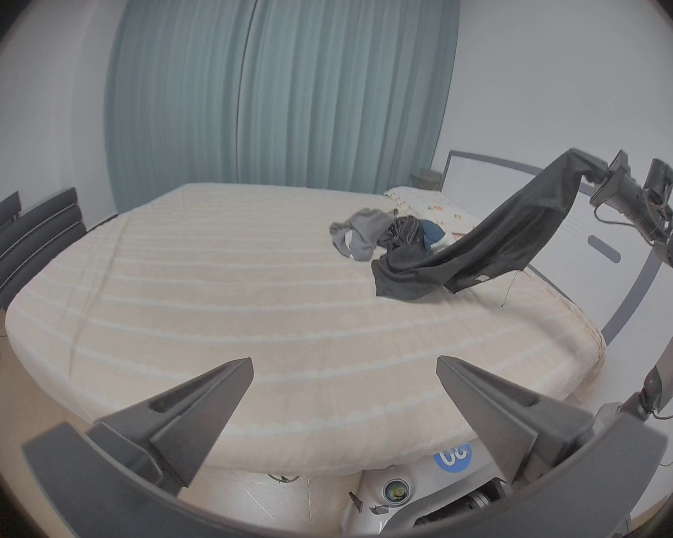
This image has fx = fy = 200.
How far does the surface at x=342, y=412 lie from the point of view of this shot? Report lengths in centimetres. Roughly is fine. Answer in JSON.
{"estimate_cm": 25}
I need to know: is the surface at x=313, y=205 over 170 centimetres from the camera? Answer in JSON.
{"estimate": false}
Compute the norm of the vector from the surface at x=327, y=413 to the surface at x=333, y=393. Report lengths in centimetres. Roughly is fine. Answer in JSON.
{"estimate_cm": 3}
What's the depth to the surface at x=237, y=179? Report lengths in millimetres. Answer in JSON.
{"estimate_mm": 1530}
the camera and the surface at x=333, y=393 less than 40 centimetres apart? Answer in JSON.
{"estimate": true}
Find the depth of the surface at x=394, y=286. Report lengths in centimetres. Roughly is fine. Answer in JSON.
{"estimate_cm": 49}
